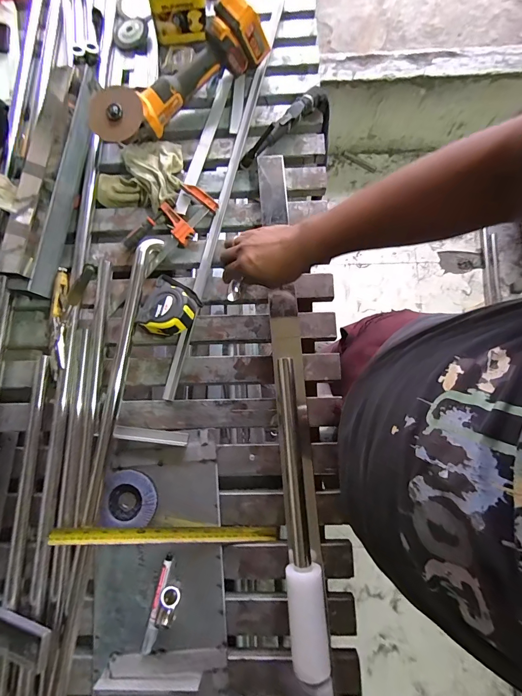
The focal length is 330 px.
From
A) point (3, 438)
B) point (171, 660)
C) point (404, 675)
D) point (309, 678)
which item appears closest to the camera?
point (309, 678)

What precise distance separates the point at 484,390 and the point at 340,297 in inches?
49.62

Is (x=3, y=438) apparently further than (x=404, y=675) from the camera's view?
No

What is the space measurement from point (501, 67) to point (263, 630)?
189.5 cm

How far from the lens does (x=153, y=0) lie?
646mm

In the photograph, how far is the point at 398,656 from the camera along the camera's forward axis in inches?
47.55

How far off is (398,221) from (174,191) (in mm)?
446

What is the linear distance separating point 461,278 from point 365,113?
845mm

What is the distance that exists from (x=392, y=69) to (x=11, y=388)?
5.423ft

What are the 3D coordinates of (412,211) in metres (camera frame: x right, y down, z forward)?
(0.178, -0.159, 0.384)

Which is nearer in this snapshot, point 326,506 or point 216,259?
point 326,506

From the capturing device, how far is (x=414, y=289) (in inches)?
59.15

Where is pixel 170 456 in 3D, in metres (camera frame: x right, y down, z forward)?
(-0.150, 0.180, 0.543)

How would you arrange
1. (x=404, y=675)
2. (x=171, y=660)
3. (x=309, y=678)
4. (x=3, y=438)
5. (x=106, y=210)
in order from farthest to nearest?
(x=404, y=675) > (x=106, y=210) > (x=3, y=438) > (x=171, y=660) > (x=309, y=678)

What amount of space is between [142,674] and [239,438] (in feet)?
1.17

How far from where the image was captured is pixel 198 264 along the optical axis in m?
0.61

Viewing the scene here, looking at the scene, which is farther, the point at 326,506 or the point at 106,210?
the point at 106,210

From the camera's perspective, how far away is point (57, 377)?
0.55m

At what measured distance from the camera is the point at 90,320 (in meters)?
0.57

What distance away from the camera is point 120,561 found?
0.51 m

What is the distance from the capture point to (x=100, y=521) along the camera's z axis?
1.672 feet

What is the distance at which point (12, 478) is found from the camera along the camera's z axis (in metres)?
0.55

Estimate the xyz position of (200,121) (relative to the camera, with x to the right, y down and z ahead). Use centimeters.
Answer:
(-12.8, -48.0, 69.4)
